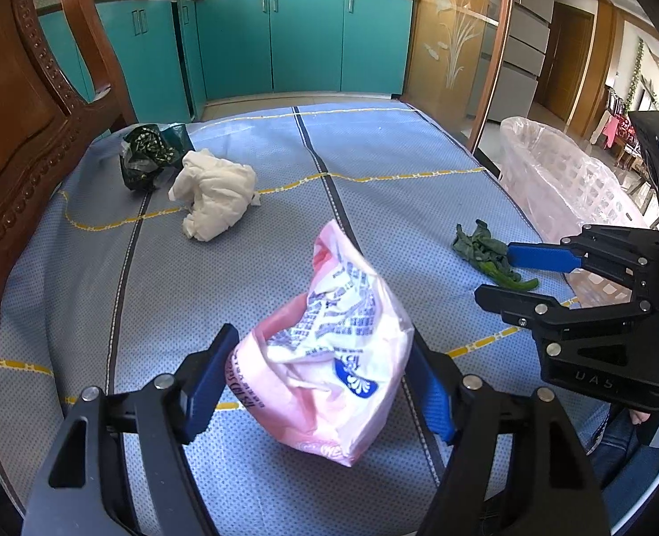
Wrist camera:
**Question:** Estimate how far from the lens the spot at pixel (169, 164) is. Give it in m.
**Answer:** It's about 0.208 meters away.

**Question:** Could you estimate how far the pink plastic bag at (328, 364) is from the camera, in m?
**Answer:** 0.081 meters from the camera.

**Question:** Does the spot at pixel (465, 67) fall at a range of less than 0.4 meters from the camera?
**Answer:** No.

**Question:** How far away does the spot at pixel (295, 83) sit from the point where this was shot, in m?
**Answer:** It's about 1.404 meters away.

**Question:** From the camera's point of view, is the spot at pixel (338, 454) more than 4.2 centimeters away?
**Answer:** Yes.

